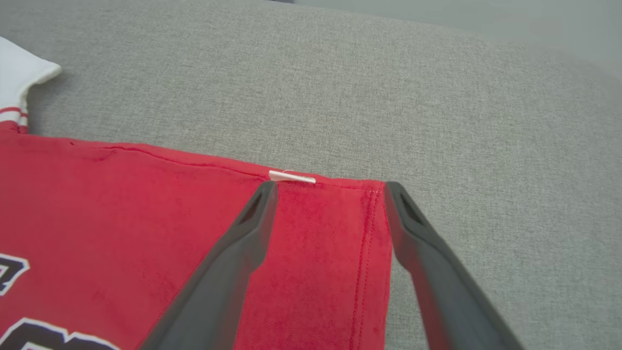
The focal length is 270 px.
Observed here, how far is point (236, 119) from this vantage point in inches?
7.97

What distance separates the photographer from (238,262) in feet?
0.241

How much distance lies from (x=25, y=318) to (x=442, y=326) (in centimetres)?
22.3

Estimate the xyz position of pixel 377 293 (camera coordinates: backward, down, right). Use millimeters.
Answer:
(-168, 74, 42)

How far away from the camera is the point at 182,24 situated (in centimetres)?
23.7

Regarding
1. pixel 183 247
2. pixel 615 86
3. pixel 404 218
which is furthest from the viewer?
pixel 615 86

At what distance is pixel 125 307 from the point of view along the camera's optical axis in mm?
158

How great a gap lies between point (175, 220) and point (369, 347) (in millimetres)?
142

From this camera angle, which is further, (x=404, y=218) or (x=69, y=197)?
(x=69, y=197)

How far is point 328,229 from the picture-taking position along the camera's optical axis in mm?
179

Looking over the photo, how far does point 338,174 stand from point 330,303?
84 millimetres

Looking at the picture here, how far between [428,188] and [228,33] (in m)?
0.214

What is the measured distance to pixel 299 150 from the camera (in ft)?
0.648

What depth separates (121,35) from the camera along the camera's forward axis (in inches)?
8.90

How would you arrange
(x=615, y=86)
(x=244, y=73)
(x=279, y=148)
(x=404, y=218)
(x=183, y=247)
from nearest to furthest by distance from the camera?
(x=404, y=218), (x=183, y=247), (x=279, y=148), (x=244, y=73), (x=615, y=86)

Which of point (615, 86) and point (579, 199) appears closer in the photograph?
point (579, 199)

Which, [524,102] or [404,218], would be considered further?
[524,102]

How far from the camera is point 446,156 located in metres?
0.206

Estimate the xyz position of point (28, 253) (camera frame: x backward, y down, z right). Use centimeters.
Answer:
(-16.3, 4.8, -17.3)

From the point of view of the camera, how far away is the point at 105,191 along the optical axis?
0.579 ft

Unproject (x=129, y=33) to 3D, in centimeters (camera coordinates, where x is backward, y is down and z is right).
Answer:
(-22.7, -12.1, -15.6)

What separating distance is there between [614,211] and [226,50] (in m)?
0.352

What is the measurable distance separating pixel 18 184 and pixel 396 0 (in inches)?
22.73
